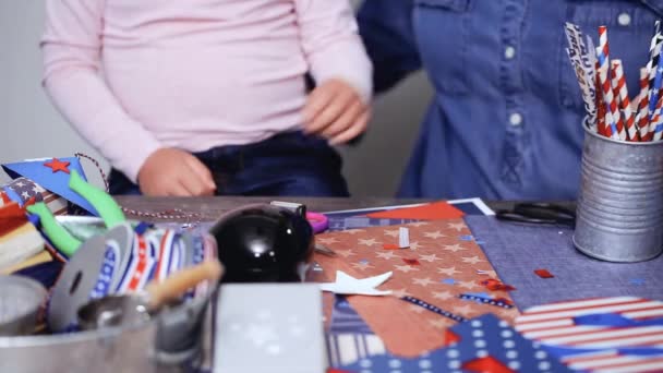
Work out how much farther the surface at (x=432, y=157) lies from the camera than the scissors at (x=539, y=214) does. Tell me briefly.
Around 0.50 m, I think.
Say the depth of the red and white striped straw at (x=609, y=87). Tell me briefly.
About 1.20 m from the camera.
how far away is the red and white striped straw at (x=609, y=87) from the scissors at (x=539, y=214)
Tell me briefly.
Approximately 0.19 m.
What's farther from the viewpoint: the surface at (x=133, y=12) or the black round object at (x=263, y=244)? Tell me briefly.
Looks like the surface at (x=133, y=12).
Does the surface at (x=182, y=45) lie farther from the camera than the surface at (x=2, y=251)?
yes
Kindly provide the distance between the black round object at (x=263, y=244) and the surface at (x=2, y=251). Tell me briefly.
About 0.23 m.
